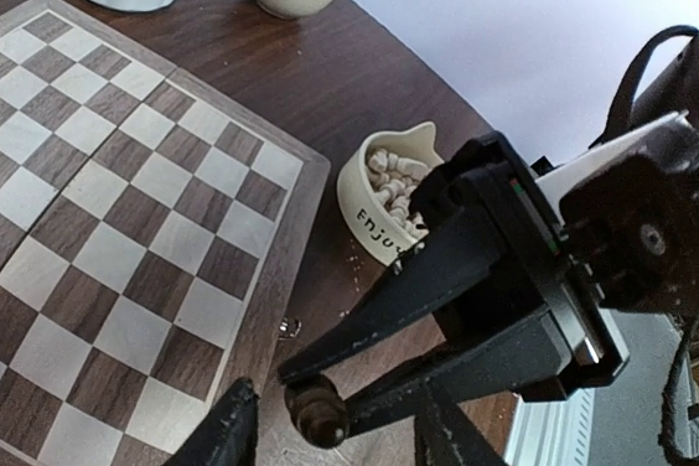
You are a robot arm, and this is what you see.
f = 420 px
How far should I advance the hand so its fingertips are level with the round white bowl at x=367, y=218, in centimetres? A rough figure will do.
21 centimetres.

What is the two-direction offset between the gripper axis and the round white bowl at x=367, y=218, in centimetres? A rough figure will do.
2 centimetres right / 7 centimetres down.

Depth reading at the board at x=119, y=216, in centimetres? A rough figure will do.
21 centimetres.

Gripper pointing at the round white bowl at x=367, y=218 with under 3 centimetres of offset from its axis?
Nope.

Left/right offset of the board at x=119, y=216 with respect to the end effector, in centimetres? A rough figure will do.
12 centimetres left.

